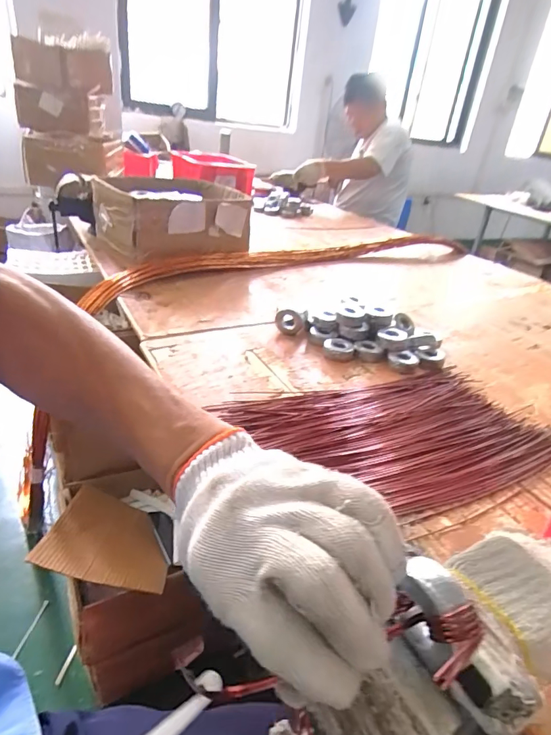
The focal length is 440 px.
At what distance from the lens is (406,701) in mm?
214

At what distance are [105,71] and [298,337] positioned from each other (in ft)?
6.60

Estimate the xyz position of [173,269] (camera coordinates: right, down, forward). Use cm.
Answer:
(-23.7, -22.8, 103.3)

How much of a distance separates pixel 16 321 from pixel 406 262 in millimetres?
1249

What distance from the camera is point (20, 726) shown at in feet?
1.28

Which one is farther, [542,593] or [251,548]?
[542,593]

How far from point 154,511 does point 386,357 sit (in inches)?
26.39

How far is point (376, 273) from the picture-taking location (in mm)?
1262

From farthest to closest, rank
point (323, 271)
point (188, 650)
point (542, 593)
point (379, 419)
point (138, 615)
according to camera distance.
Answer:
point (323, 271), point (188, 650), point (138, 615), point (379, 419), point (542, 593)

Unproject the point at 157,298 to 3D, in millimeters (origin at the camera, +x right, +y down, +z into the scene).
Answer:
(-248, -146, 931)

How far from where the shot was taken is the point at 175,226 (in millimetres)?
1003

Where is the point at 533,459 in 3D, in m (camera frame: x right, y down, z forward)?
(0.335, 0.119, 0.575)

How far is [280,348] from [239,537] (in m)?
0.58

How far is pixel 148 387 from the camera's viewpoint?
1.015 feet

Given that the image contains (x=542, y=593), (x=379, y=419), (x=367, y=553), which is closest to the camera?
(x=367, y=553)

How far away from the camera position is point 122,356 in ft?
1.04

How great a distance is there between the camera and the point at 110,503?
1.01 meters

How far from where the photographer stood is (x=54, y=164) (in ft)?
5.79

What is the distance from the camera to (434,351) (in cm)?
77.0

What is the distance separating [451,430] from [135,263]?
78.8cm

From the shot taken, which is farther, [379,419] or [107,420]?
[379,419]

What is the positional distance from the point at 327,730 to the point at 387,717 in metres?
0.04

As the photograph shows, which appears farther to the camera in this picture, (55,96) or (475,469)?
(55,96)
